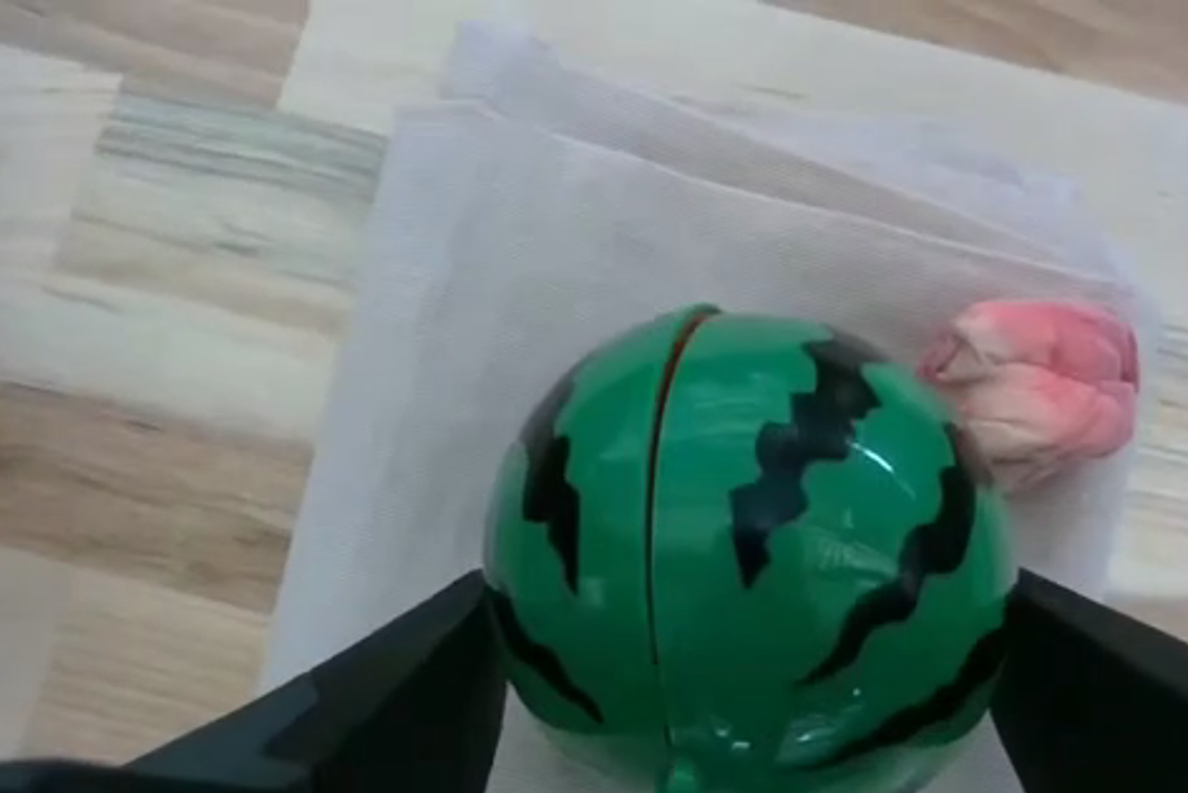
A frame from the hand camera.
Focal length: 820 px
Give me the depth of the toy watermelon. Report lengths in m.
around 0.080 meters
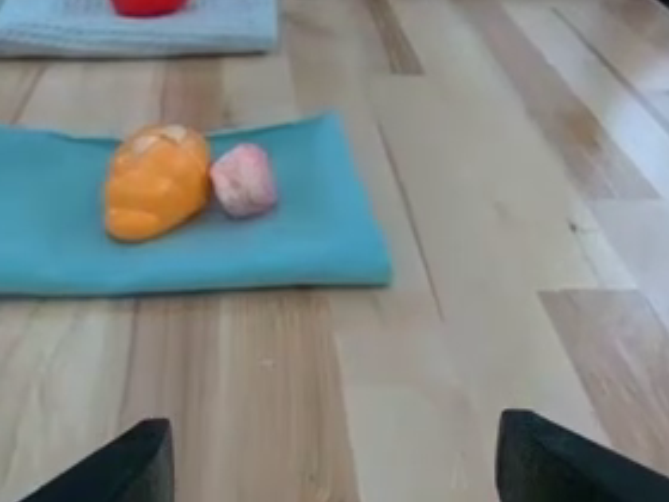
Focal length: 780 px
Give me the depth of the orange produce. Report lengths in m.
around 0.325 meters
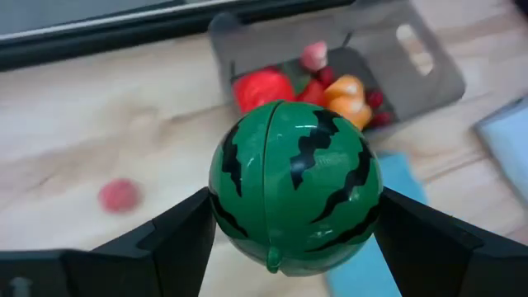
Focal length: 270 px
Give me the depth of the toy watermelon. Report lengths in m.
around 0.076 meters
